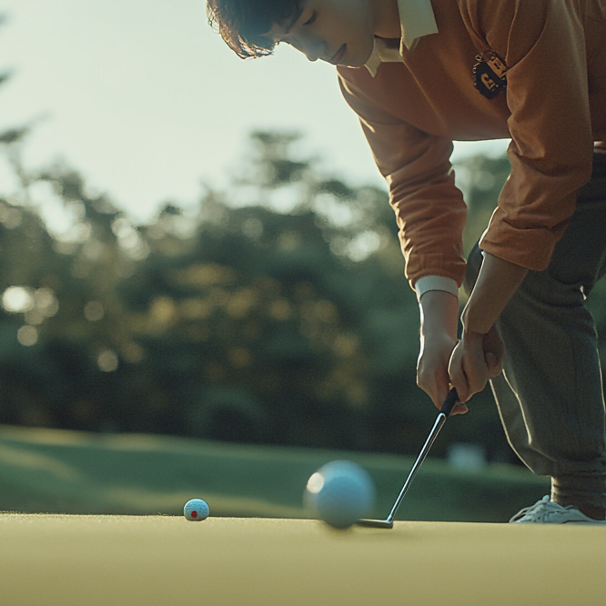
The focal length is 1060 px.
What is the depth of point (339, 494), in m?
2.04
